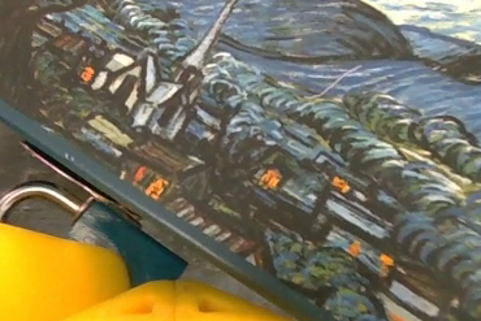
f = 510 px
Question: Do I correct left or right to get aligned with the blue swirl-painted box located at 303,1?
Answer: Compared with the jaws, the blue swirl-painted box located at 303,1 is off to the right.

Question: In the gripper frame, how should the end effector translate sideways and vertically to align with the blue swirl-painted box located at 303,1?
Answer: To center the blue swirl-painted box located at 303,1 on the tool axis, the gripper moves 0.8 in right and 2.0 in up.

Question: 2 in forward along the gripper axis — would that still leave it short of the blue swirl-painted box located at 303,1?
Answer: Nope

